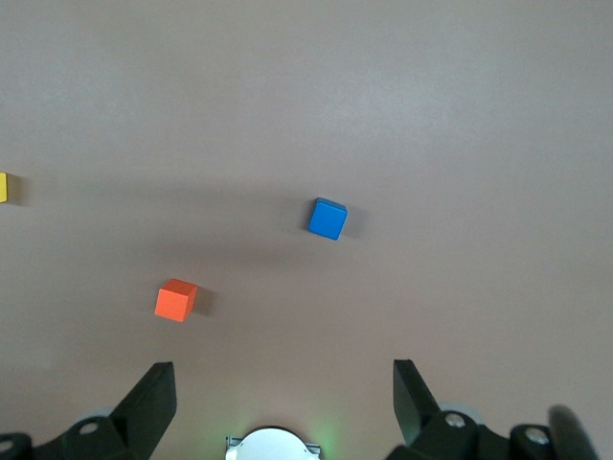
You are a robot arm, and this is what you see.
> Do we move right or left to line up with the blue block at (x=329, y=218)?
Easy: right.
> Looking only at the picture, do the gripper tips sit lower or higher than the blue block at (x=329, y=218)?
In the picture, the gripper tips appear lower than the blue block at (x=329, y=218).
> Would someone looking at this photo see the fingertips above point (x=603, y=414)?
Yes.
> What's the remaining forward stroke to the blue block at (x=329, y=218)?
Estimated 41.5 centimeters.
